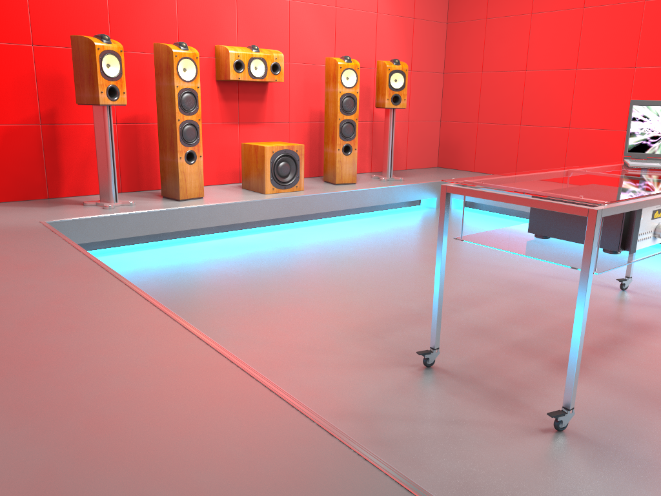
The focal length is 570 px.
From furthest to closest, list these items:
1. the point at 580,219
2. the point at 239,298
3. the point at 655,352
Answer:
the point at 239,298 → the point at 655,352 → the point at 580,219

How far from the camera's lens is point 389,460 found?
61.4 inches

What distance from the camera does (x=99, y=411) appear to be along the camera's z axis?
1300 mm

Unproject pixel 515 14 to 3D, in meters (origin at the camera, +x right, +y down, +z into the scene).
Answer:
(1.73, -2.19, 5.36)

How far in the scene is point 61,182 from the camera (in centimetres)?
397

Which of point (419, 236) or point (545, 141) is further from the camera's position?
point (545, 141)

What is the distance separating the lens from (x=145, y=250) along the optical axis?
3.62 m

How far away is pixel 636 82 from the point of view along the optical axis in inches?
182

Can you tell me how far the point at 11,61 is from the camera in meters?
3.64

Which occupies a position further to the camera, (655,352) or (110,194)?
(110,194)

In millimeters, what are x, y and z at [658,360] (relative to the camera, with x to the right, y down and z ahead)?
(1265, 433, 2211)

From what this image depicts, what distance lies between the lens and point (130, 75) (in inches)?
162

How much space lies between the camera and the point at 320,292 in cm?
290

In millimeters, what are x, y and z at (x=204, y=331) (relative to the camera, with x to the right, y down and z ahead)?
(-524, 349, 2391)

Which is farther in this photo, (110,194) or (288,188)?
(288,188)

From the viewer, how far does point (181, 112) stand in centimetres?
382

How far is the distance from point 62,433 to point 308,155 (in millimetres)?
4220

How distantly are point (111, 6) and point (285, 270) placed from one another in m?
2.29

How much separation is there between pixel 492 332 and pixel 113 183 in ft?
8.38

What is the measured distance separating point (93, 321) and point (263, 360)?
62 centimetres

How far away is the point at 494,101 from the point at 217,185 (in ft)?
9.49

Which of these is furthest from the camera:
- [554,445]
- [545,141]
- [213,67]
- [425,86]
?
[425,86]

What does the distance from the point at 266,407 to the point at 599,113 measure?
15.0 feet
